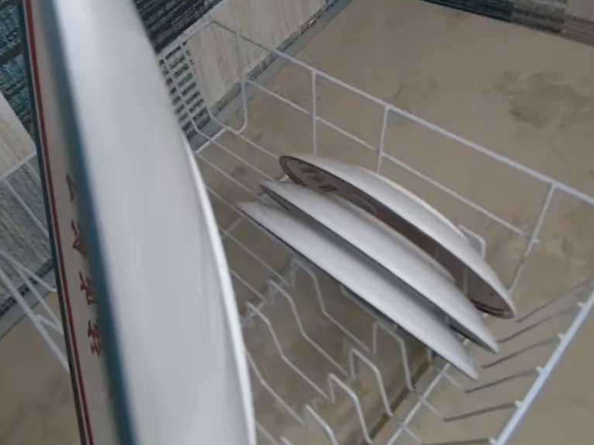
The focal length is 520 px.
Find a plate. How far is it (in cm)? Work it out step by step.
Location: (327, 175)
Edge pixels: (305, 154), (508, 293)
Span in pixels = sqrt((508 - 305)^2 + (293 - 154)^2) = 246 px
Actual span ≈ 15.5 cm
Depth = focal length * actual span / span in pixels = 520 * 15.5 / 246 = 32.8 cm
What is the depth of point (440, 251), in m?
0.31
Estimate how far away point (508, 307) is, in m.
0.34
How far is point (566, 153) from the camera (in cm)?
53.0
